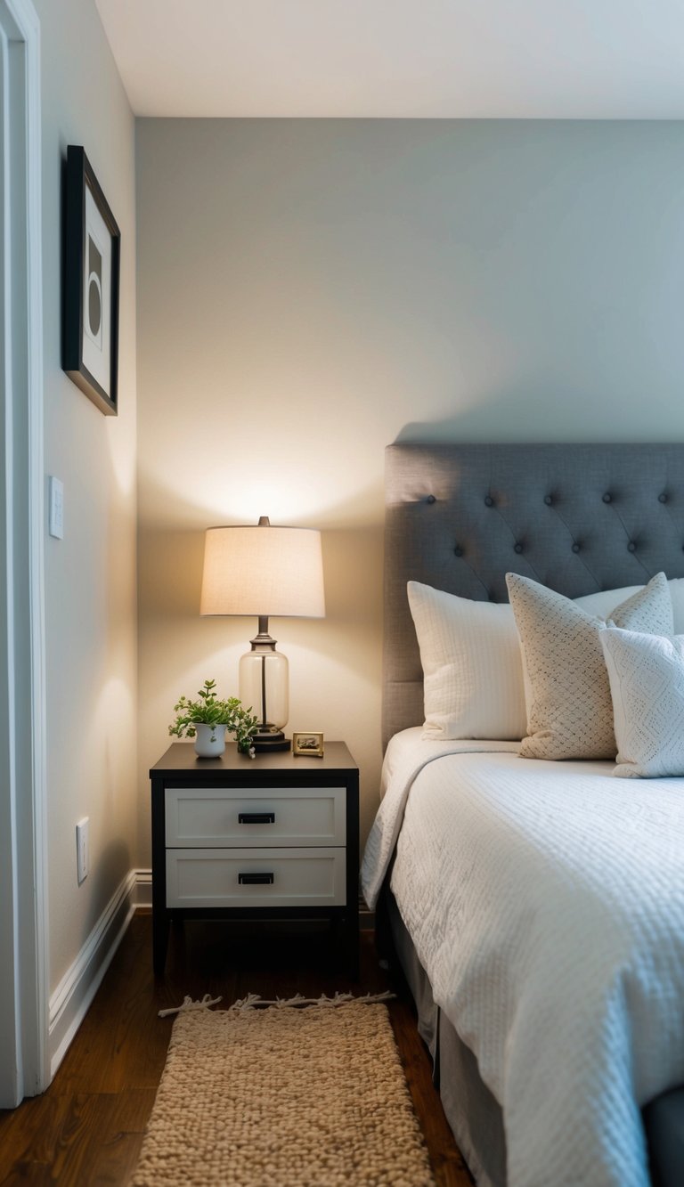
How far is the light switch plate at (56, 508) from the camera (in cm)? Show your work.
Opposite edges: (56, 477), (56, 539)
Real size ≈ 13.0 cm
Size in the image = 539 - 477 = 62 px
Focal length ≈ 910 px
Distance from the camera = focal length * real size / size in the image = 910 * 13.0 / 62 = 190.8 cm
